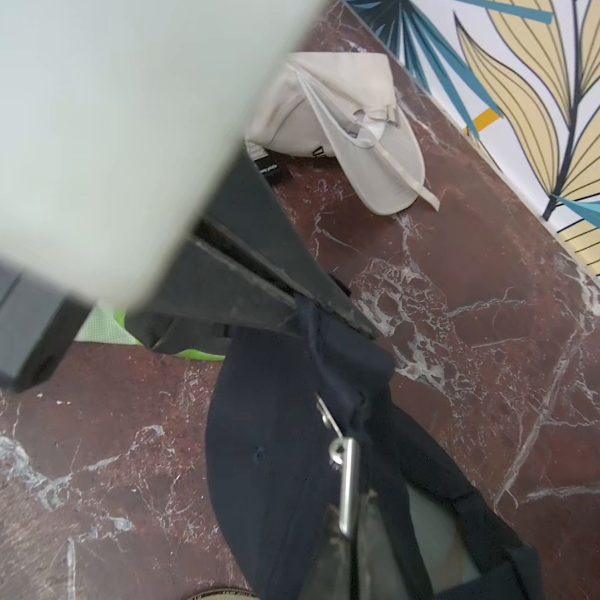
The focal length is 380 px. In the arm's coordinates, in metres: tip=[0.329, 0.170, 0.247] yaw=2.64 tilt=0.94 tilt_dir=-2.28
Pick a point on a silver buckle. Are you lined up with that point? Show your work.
Silver buckle: at (347, 476)
Spot straight below the gripper: (271, 507)
Gap right in the image ≈ -0.004 m
Gap up in the image ≈ 0.009 m
Image right, in the arm's axes = (cos(yaw), sin(yaw)) = (cos(2.64), sin(2.64)) = (-0.877, 0.481)
Image up, in the arm's axes = (-sin(yaw), cos(yaw)) = (-0.481, -0.877)
Move = gap right · image right + gap up · image up = -0.004 · (-0.877, 0.481) + 0.009 · (-0.481, -0.877) = (-0.001, -0.010) m
Target = tip + move = (0.329, 0.170) + (-0.001, -0.010) = (0.328, 0.160) m
Distance to move = √((-0.001)² + (-0.010)²) = 0.010 m
Lined up (within 0.02 m)? 0.010 < 0.02, so yes
